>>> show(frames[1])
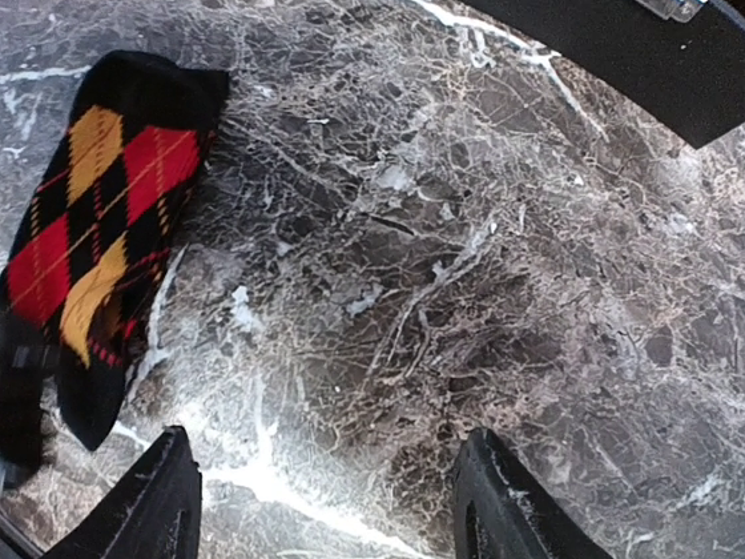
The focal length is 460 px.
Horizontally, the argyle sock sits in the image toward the left.
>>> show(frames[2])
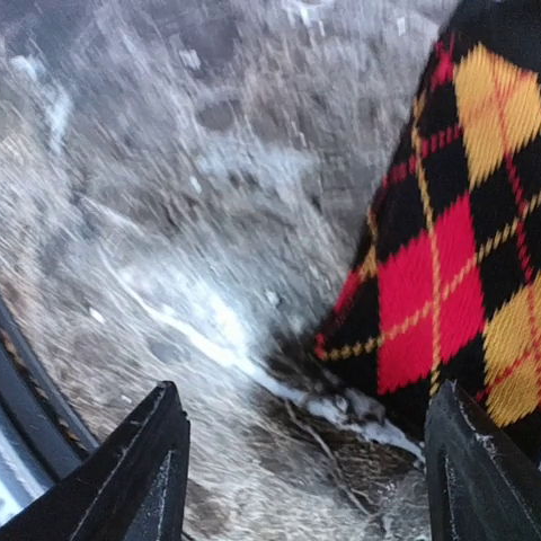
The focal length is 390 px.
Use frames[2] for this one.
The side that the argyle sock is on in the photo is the right.
